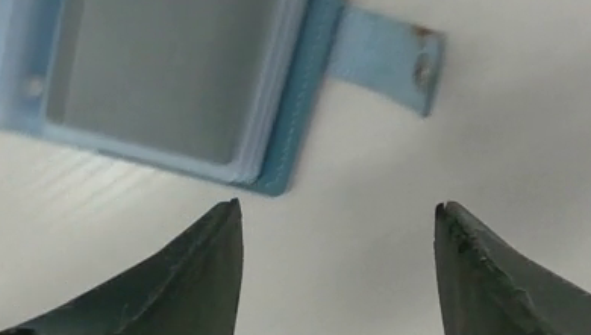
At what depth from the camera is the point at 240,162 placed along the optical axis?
20.6 centimetres

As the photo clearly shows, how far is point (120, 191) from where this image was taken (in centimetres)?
20.8

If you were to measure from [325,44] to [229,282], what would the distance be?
8.9 cm

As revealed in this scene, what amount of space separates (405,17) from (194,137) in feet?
0.24

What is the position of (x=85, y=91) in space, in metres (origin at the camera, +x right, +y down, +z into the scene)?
(-0.058, -0.021, 0.186)

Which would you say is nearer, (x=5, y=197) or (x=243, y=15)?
(x=243, y=15)

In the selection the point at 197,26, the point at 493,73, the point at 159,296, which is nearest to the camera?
the point at 159,296

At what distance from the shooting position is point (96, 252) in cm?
21.3

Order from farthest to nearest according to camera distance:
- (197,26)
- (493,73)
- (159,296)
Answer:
(493,73) > (197,26) > (159,296)

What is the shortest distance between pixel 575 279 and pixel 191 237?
15.9cm

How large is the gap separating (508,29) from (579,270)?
0.293 feet

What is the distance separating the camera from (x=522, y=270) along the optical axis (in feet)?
0.33

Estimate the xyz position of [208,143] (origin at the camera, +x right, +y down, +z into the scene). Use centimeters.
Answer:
(-2.6, -0.7, 20.0)

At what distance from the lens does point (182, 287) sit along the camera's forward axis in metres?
0.10

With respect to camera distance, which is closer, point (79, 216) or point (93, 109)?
point (93, 109)

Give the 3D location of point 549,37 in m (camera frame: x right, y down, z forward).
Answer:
(0.080, -0.041, 0.200)

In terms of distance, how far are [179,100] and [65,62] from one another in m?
0.03

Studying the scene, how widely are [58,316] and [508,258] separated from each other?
68mm

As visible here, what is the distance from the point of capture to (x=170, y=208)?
0.689ft

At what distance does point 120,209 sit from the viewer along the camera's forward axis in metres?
0.21

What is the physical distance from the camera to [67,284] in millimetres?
216

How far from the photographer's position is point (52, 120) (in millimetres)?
190
